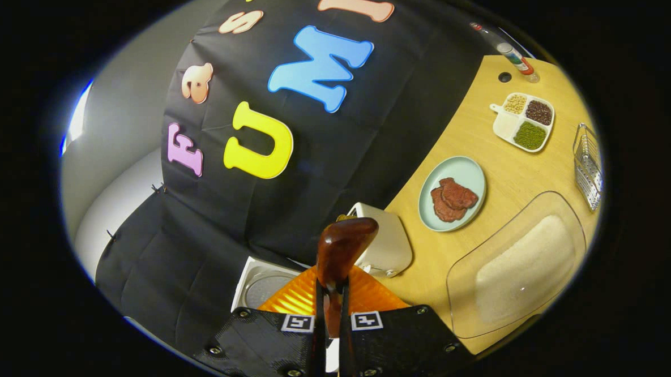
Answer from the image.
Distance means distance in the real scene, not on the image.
How distant is the spot at (303, 217) from the spot at (376, 71)?
30.2 in
Depth ordering question: the spot at (397, 281) in front of the spot at (280, 88) relative to the camera? Write 1 for yes and 0 for no.
1
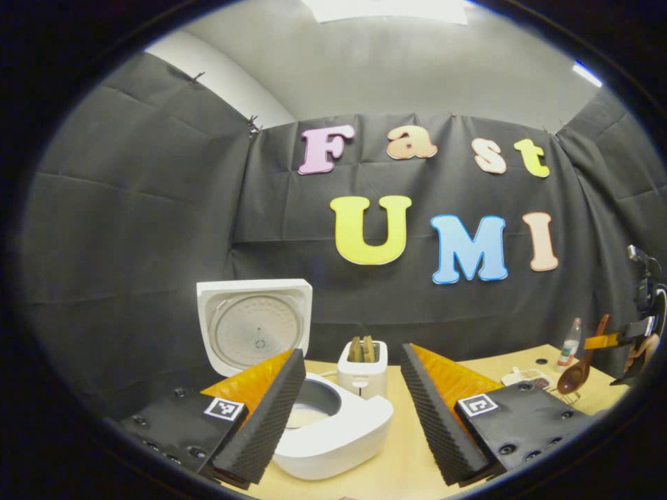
How distant is the spot at (178, 278) from the spot at (285, 242)?
20.7 in
Depth ordering question: the spot at (285, 242) in front of the spot at (379, 309) relative to the camera? Write 1 for yes and 0 for no.
0
